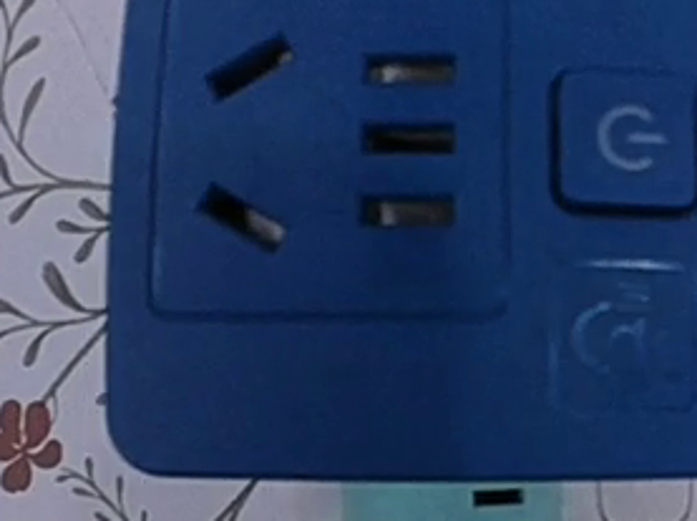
pixel x=262, y=257 camera depth - 74 millimetres.
depth of pixel x=454, y=388 - 71 millimetres.
3D dist pixel x=262, y=257 to pixel x=600, y=257 - 29 millimetres.
range pixel x=265, y=461 to pixel x=552, y=112 - 39 millimetres.
pixel x=265, y=461 observed depth - 72 millimetres.
pixel x=549, y=119 distance from lens - 73 millimetres.
straight-line distance pixel x=557, y=187 to pixel x=549, y=119 - 6 millimetres.
